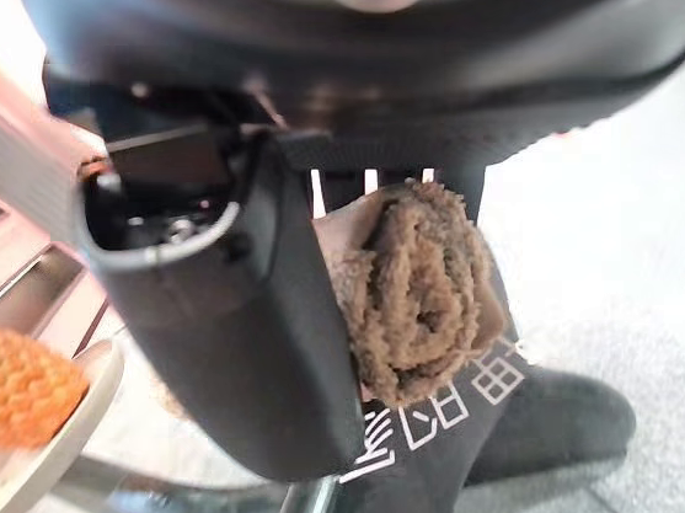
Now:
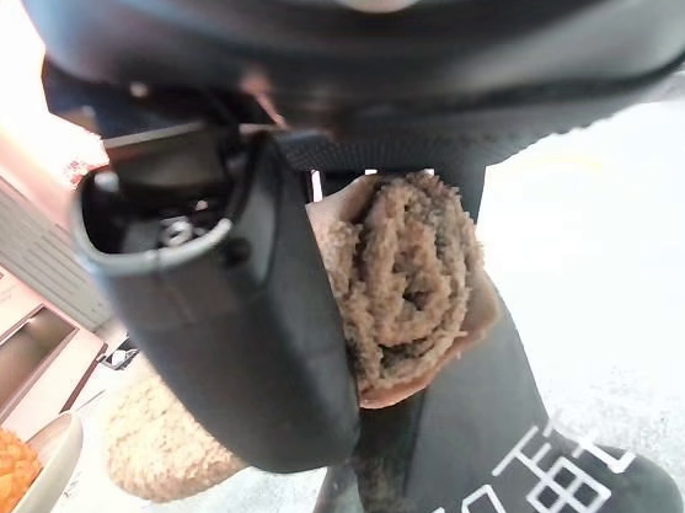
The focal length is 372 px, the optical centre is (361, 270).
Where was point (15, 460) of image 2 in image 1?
[67, 376]
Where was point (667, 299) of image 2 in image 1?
[652, 248]
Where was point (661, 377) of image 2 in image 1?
[635, 318]
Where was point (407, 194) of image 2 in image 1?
moved
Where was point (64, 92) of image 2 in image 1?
on the gripper
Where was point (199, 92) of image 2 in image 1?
on the gripper
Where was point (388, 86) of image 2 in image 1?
on the gripper
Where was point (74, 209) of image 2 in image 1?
on the gripper
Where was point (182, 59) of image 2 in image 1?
on the gripper
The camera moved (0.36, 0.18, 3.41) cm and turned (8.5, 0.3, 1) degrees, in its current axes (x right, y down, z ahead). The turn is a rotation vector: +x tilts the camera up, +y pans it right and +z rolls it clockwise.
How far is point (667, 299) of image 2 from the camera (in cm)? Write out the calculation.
Match in image 1: (652, 248)
Lens distortion: small
Corrected for the turn = (652, 248) rotated by (-8.5, -0.3, -1) degrees = (649, 298)
Disparity in x = 649 - 667 = -18 px
Pixels from centre = 649 - 361 = 288 px
Depth = (focal length × move right - pixels from centre × move ahead) / disparity = (372 × 0.36 - 288 × 3.41) / (-18) = (133.92 - 982.08) / (-18) = -848.16 / (-18) = 47.1 cm
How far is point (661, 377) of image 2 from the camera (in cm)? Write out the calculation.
Match in image 1: (635, 318)
Lens distortion: small
Corrected for the turn = (635, 318) rotated by (-8.5, -0.3, -1) degrees = (641, 370)
Disparity in x = 641 - 661 = -20 px
Pixels from centre = 641 - 361 = 280 px
Depth = (focal length × move right - pixels from centre × move ahead) / disparity = (372 × 0.36 - 280 × 3.41) / (-20) = (133.92 - 954.8) / (-20) = -820.88 / (-20) = 41.0 cm
